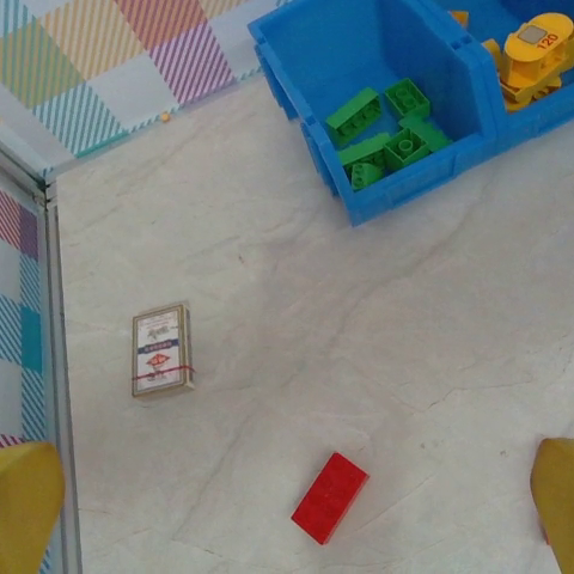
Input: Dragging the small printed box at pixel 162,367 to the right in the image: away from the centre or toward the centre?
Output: toward the centre
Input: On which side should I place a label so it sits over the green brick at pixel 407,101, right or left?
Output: right
